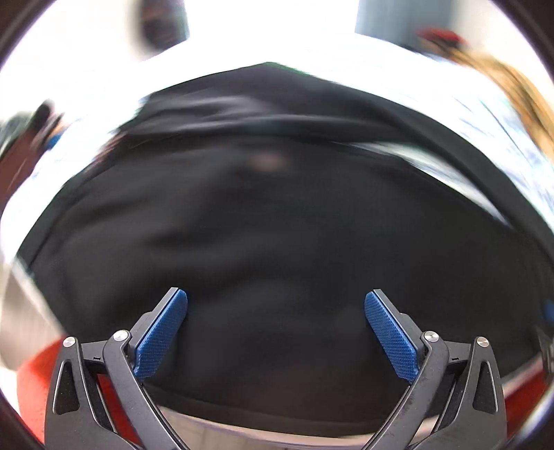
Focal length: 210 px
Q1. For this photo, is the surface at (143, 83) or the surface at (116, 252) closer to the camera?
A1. the surface at (116, 252)

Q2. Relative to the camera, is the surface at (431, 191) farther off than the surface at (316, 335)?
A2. yes

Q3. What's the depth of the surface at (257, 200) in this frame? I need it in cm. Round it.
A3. about 13 cm

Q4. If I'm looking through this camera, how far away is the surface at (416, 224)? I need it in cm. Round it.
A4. about 12 cm

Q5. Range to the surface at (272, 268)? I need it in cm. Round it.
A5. about 11 cm

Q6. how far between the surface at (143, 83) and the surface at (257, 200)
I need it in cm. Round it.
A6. about 46 cm

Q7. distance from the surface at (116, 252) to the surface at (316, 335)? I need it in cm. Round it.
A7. about 13 cm

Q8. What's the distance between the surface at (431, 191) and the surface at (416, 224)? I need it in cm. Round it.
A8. about 4 cm

